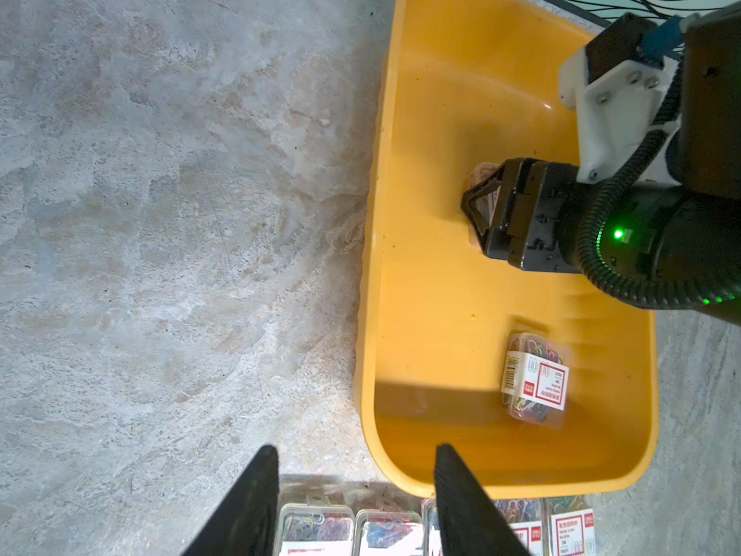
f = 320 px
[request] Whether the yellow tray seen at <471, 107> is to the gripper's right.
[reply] yes
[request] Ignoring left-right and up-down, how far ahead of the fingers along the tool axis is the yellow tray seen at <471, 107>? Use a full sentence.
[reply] The yellow tray seen at <471, 107> lies ahead of the gripper tips, along the gripper axis, by 296 mm.
